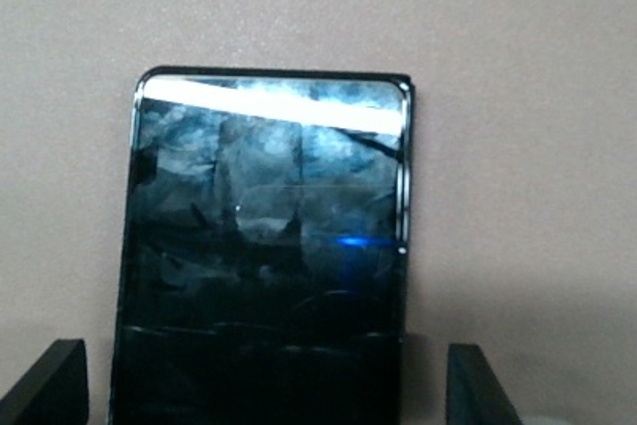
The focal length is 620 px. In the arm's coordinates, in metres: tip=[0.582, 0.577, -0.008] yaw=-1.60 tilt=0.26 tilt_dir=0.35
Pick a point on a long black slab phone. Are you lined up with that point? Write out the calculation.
Long black slab phone: pixel (262, 276)
Going straight down, the gripper lands at: (272, 359)
Error right in the image ≈ -0.001 m
Error up in the image ≈ 0.023 m
Image right, in the arm's axes = (cos(yaw), sin(yaw)) = (cos(-1.60), sin(-1.60)) = (-0.029, -1.000)
Image up, in the arm's axes = (-sin(yaw), cos(yaw)) = (1.000, -0.029)
Move = error right × image right + error up × image up = -0.001 × (-0.029, -1.000) + 0.023 × (1.000, -0.029) = (0.023, 0.000) m
Goal = tip + move = (0.582, 0.577) + (0.023, 0.000) = (0.605, 0.577) m
Distance to move = √(0.023² + 0.000²) = 0.023 m
Lined up (within 0.02 m)? 0.023 ≥ 0.02, so no
